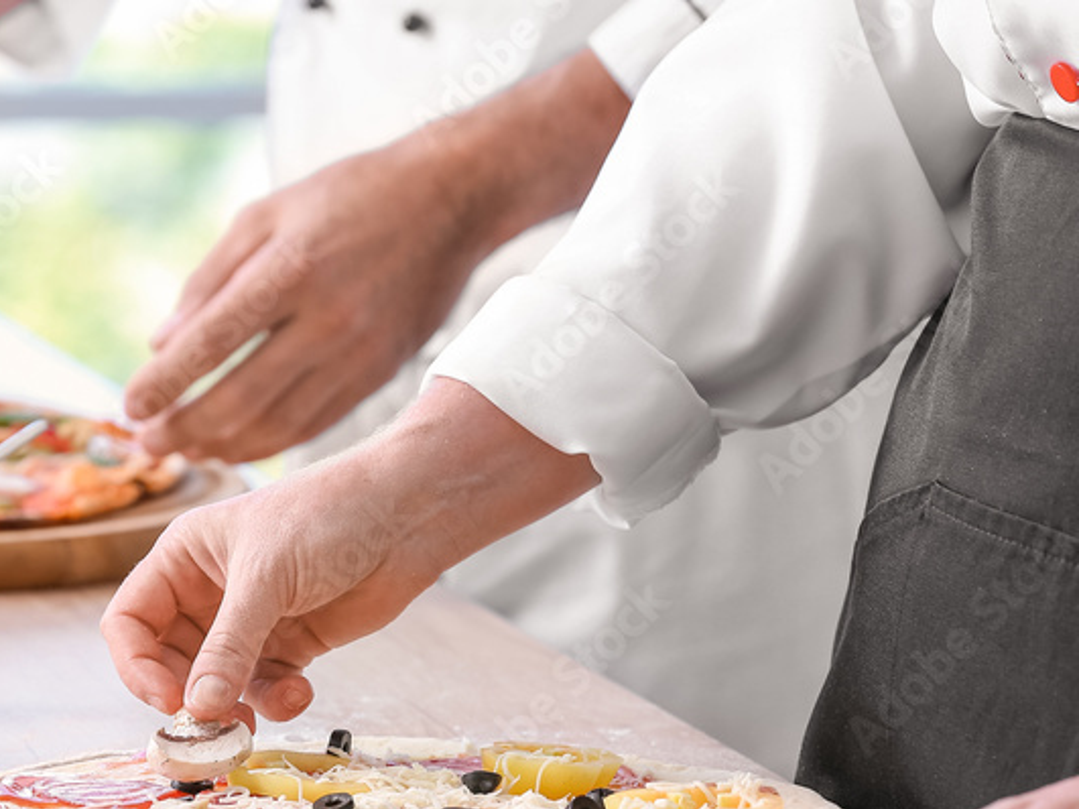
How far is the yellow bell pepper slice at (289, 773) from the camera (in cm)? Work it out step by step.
Edges: (227, 774), (369, 782)
Real span ≈ 5.1 cm
Span in pixels = √((369 − 227)² + (782 − 774)²) = 142 px
Focal length ≈ 5240 px
Depth = focal length × real span ÷ span in pixels = 5240 × 5.1 ÷ 142 = 188.2 cm
